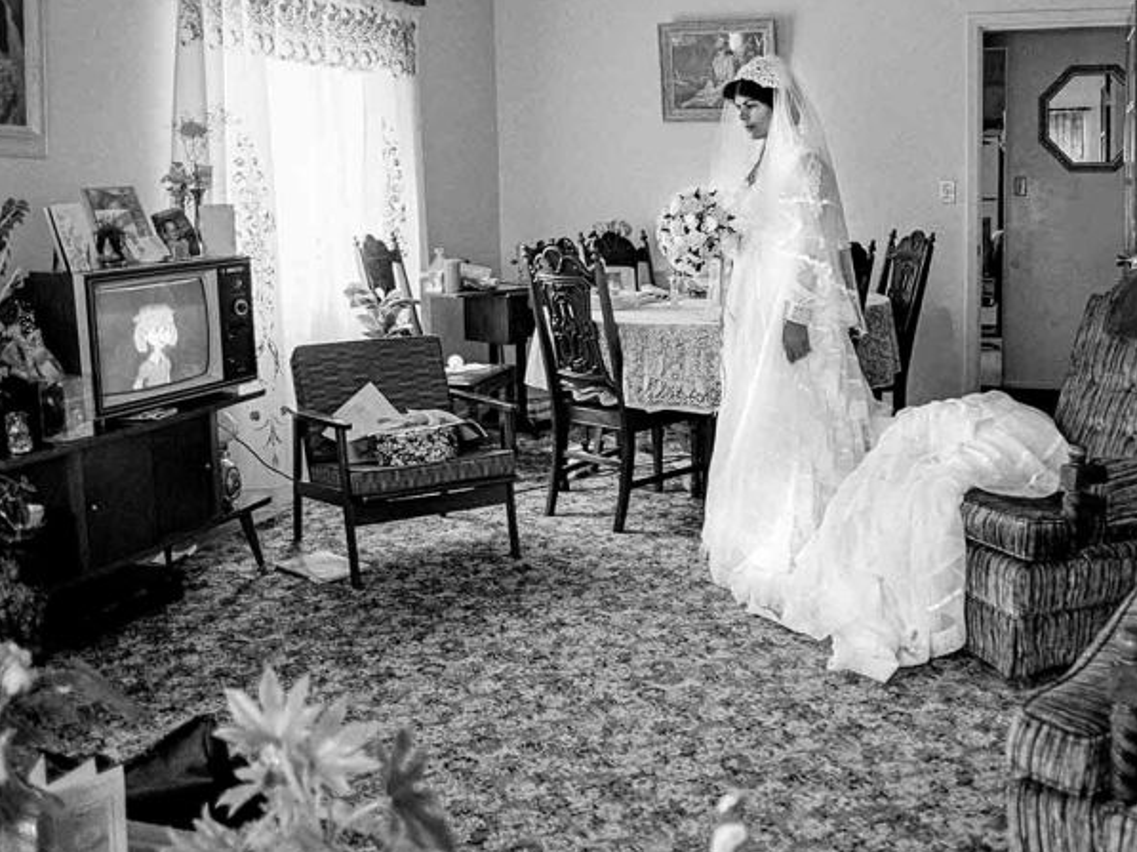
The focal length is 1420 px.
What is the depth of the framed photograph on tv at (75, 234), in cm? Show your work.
Endpoints: (64, 202), (84, 272)
Actual size ~ 22.7 cm
Size in the image = sqrt((84 - 64)**2 + (272 - 202)**2) = 73 px
Depth = focal length * actual size / size in the image = 1420 * 22.7 / 73 = 441.6 cm
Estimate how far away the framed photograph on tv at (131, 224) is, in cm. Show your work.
Endpoints: (83, 191), (167, 258)
Actual size ~ 35.4 cm
Size in the image = sqrt((167 - 83)**2 + (258 - 191)**2) = 107 px
Depth = focal length * actual size / size in the image = 1420 * 35.4 / 107 = 469.8 cm
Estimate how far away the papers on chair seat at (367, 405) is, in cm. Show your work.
Endpoints: (348, 432), (386, 397)
Actual size ~ 18.1 cm
Size in the image = sqrt((386 - 348)**2 + (432 - 397)**2) = 52 px
Depth = focal length * actual size / size in the image = 1420 * 18.1 / 52 = 494.3 cm
